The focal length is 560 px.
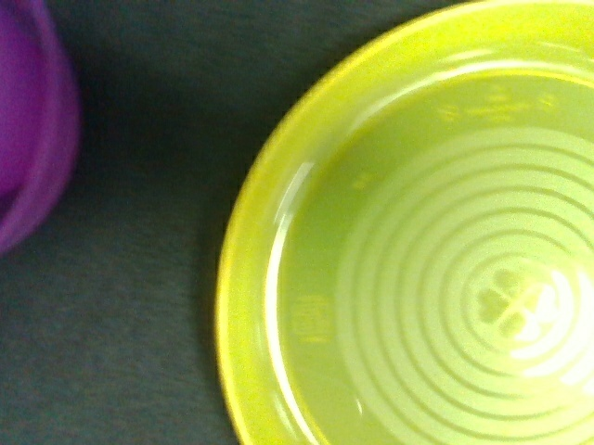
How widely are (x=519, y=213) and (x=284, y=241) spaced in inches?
2.98

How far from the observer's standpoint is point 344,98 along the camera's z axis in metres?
0.176

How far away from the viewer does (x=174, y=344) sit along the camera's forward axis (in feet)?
0.614

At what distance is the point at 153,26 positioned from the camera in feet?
0.618

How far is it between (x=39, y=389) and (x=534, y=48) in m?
0.193

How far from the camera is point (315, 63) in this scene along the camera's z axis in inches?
7.34

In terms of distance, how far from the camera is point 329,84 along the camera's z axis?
173 mm

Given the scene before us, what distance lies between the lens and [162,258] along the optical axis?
18.8 centimetres

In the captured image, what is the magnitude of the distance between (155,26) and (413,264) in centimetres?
11.6

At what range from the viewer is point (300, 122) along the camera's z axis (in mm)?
176

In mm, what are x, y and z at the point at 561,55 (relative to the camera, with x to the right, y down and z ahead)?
(82, -53, 178)

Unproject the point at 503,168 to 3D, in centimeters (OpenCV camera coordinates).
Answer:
(6.6, -1.8, 18.3)

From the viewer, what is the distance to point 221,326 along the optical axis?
0.177 metres

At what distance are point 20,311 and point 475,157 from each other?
0.158 metres

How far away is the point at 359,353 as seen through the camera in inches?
7.23

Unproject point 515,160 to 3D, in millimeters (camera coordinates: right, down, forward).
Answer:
(70, -20, 182)

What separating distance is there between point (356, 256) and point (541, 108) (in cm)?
7.6

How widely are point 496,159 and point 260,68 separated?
0.082 m
